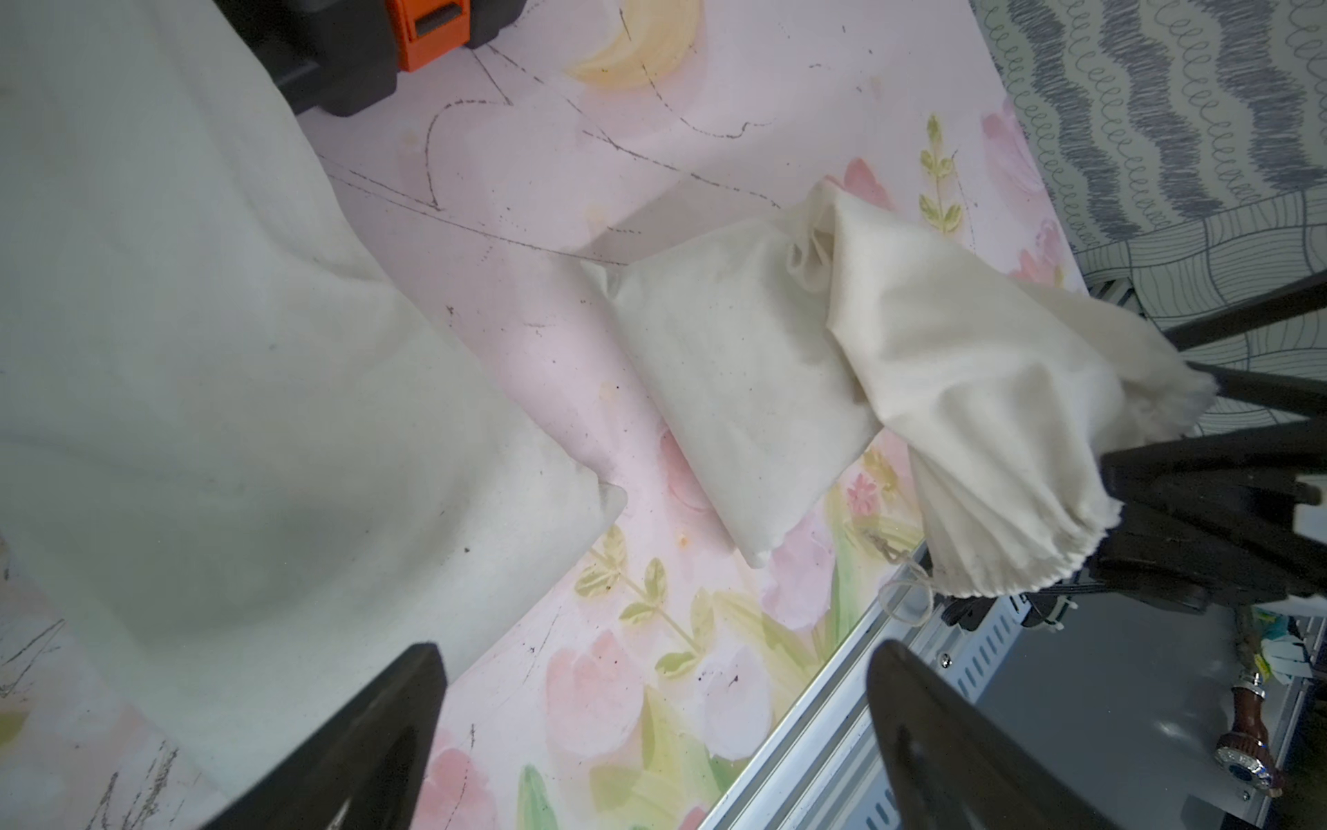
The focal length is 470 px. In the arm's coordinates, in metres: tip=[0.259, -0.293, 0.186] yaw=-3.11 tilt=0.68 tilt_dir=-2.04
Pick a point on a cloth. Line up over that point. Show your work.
Cloth: at (1016, 378)
Where the gripper would land: (560, 560)
Offset right in the image ≈ 0.139 m
Offset up in the image ≈ 0.066 m
Image right, in the arm's axes = (cos(yaw), sin(yaw)) = (cos(-3.11), sin(-3.11)) = (-1.000, -0.032)
Image up, in the arm's axes = (-sin(yaw), cos(yaw)) = (0.032, -1.000)
Move = offset right * image right + offset up * image up = 0.139 * (-1.000, -0.032) + 0.066 * (0.032, -1.000) = (-0.137, -0.070) m
Goal = tip + move = (0.259, -0.293) + (-0.137, -0.070) = (0.122, -0.363) m
Length of the move = sqrt((-0.137)^2 + (-0.070)^2) = 0.154 m
Lined up before the move (within 0.02 m)? 0.154 >= 0.02, so no
